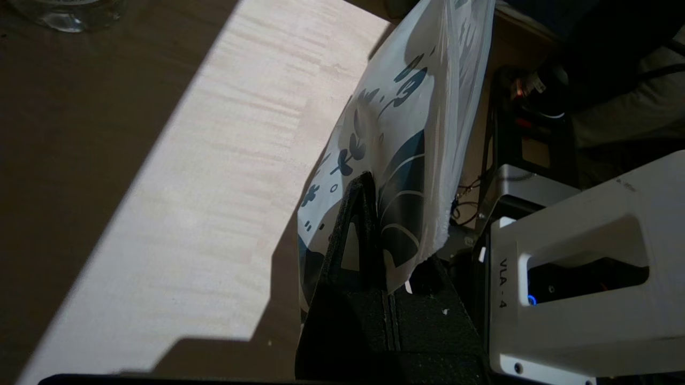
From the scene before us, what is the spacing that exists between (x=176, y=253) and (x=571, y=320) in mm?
340

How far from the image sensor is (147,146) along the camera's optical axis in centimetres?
21.2

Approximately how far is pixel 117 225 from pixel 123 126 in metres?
0.064

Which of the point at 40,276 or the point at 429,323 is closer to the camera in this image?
the point at 429,323

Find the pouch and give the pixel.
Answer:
[406,138]

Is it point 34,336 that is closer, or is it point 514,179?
point 34,336

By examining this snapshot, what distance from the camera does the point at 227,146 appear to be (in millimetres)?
229

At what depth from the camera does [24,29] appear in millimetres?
215

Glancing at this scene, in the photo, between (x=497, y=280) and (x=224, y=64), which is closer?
(x=224, y=64)

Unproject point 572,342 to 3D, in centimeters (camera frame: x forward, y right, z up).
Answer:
(31.2, 20.7, -13.3)

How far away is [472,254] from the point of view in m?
0.506

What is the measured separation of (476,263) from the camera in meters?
0.485

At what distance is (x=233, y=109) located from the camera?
9.47 inches

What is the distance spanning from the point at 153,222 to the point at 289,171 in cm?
8.8

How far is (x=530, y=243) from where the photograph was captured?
40.4cm

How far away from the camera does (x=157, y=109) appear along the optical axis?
22.3cm

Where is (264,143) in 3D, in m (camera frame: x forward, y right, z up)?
(0.239, -0.054, 0.036)

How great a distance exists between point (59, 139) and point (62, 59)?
5.8 cm
